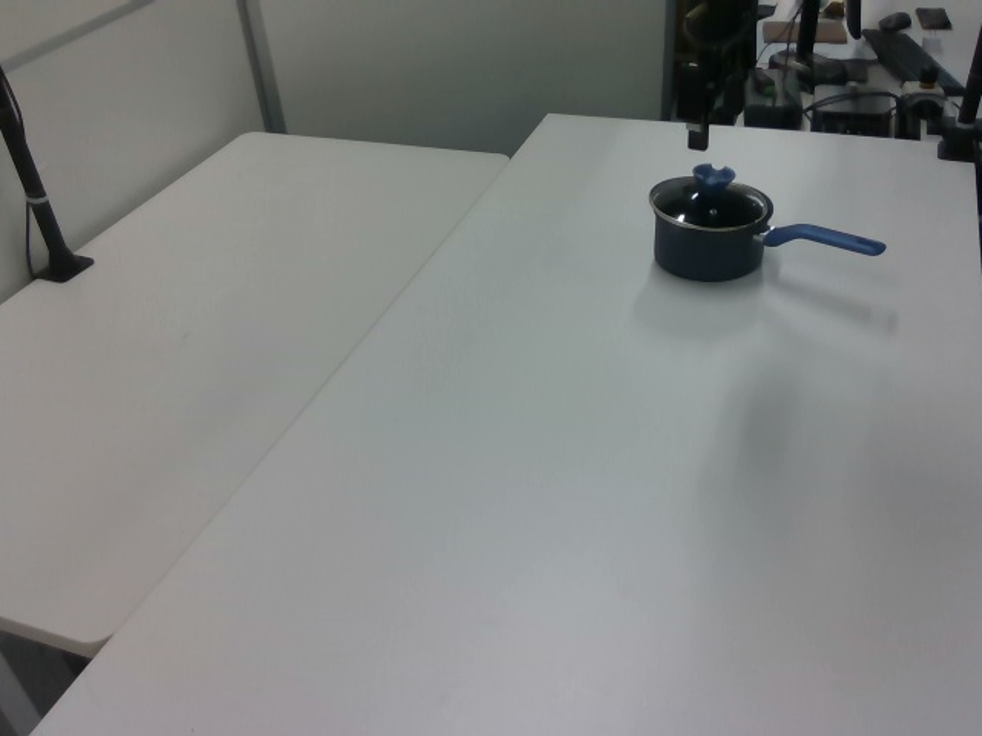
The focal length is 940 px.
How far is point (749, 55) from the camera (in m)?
1.051
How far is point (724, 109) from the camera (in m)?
1.090
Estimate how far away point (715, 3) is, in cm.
93.6
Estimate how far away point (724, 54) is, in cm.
99.1
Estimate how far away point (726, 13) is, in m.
0.940
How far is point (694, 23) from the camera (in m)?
0.962
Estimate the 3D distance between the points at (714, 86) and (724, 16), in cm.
8.2
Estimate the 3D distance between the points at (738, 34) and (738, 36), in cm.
0.2
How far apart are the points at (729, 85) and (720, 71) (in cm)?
8.5
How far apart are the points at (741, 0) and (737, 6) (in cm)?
0.7
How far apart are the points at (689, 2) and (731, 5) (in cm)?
4.3
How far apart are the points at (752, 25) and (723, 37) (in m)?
0.035
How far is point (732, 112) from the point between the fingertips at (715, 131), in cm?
4.4
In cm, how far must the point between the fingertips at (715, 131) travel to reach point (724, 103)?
4.6
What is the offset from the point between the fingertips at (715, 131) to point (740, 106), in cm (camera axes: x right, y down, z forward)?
3.1, -3.1, 1.3
